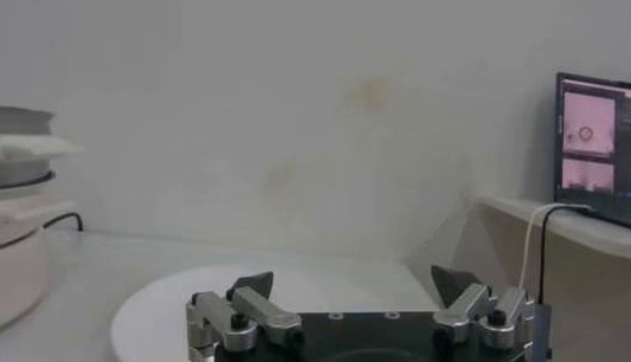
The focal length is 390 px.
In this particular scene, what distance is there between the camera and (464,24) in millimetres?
740

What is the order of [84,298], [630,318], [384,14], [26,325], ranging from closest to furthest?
[26,325] → [84,298] → [384,14] → [630,318]

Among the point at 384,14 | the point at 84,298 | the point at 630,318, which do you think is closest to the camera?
the point at 84,298

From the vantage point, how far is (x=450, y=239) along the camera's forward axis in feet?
2.61

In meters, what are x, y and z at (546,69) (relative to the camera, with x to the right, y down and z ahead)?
(0.465, -0.225, 0.759)

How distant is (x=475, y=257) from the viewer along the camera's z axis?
0.80 m

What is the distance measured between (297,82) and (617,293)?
0.81 meters

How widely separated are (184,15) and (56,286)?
49.2 centimetres

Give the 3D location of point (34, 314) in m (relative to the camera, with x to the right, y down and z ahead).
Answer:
(-0.314, 0.149, 0.449)

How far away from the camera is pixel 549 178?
79.0cm

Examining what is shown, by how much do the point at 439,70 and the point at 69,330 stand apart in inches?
27.86

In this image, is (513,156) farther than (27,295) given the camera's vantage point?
Yes

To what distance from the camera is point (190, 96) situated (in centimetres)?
74.0

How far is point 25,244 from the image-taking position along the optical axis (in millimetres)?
423

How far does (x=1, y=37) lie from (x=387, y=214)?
2.549 feet

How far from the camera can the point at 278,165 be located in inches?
29.88

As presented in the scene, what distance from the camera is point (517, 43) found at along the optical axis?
2.460 ft

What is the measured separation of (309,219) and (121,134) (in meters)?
0.39

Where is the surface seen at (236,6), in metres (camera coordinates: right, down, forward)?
(-0.144, -0.318, 0.722)

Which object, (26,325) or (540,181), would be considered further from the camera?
(540,181)

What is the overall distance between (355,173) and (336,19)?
29.1cm

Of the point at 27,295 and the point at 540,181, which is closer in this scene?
the point at 27,295

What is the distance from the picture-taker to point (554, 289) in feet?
2.61
